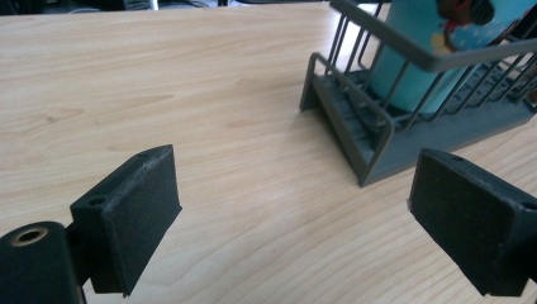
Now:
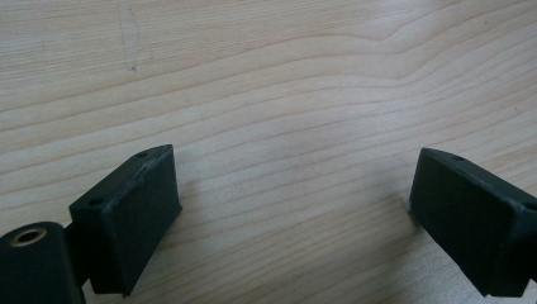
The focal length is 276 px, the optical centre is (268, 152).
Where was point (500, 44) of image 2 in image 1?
[283, 277]
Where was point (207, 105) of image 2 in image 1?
out of view
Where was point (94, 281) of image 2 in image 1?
on the gripper
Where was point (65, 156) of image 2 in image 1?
out of view
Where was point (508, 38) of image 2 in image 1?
[290, 268]
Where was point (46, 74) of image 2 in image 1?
out of view
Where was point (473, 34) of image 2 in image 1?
[261, 266]
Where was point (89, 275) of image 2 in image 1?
on the gripper
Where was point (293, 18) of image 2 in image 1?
hidden
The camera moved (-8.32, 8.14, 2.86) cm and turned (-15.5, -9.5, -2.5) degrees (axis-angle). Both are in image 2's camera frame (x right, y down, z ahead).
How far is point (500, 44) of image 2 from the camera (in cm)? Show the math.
Match in image 1: (283, 277)
Lens distortion: small
With the camera's turn undone = (283, 277) rotated by (15.5, 9.5, 2.5) degrees = (323, 198)
Disparity in x = 323 − 500 = -177 px
Pixels from centre = 323 − 268 = 55 px
Depth = (focal length × move right − pixels from centre × move ahead) / disparity = (276 × (-8.32) − 55 × 2.86) / (-177) = (-2296.32 − 157.3) / (-177) = -2453.62 / (-177) = 13.9 cm
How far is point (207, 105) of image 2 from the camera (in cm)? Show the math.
Match in image 1: out of view, so can't triangulate
Depth by eye ≈ 11.9 cm
